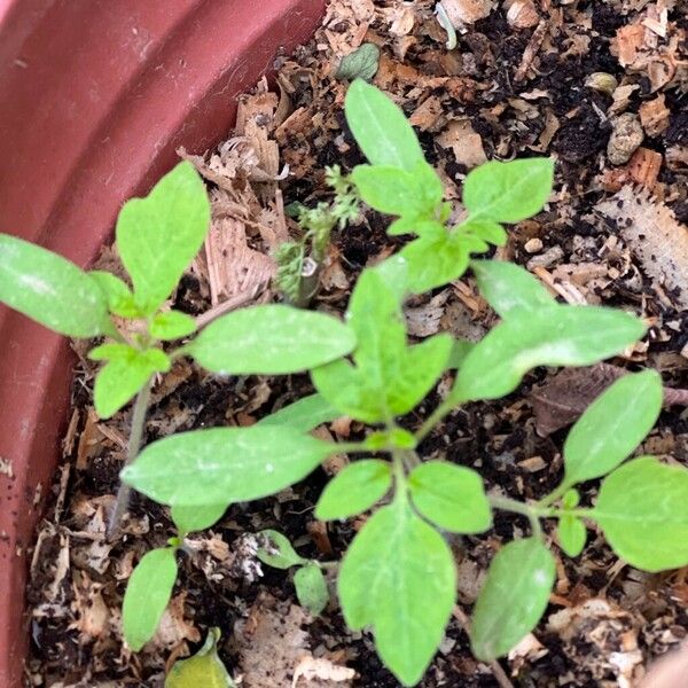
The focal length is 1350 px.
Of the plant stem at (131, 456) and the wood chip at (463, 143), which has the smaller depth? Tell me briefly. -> That would be the plant stem.
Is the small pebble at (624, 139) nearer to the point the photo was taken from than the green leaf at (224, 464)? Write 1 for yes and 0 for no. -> 0
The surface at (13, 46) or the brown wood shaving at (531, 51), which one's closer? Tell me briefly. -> The surface at (13, 46) is closer.
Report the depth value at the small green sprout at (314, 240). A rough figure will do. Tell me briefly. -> 20 cm, roughly.
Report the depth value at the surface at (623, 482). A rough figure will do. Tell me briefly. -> The surface at (623, 482) sits about 18 cm away.
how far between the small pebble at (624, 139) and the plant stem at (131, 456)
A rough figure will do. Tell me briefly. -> ~9 cm
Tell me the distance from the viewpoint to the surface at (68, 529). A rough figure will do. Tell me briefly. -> 20 cm or so.
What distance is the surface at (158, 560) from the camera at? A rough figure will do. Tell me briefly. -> The depth is 19 cm.
